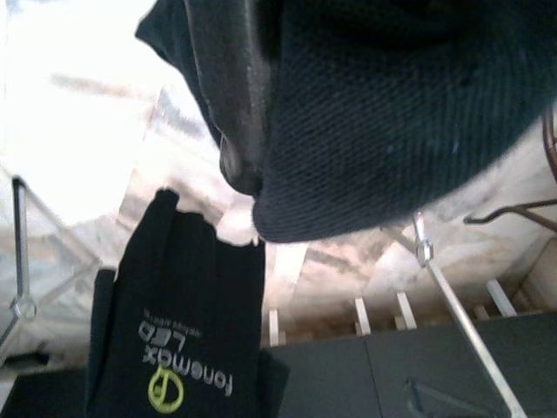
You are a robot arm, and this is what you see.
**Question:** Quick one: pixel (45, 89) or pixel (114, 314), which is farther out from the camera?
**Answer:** Pixel (45, 89).

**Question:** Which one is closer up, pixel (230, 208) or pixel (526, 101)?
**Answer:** Pixel (526, 101).

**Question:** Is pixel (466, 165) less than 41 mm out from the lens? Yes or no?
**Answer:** No.

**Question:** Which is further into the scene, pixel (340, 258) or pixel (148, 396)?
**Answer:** Pixel (340, 258).

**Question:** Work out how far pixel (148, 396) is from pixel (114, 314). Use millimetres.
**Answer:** 167 mm.

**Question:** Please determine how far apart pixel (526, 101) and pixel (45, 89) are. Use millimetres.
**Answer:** 1078 mm.

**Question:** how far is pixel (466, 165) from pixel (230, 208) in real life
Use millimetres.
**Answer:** 1135 mm.

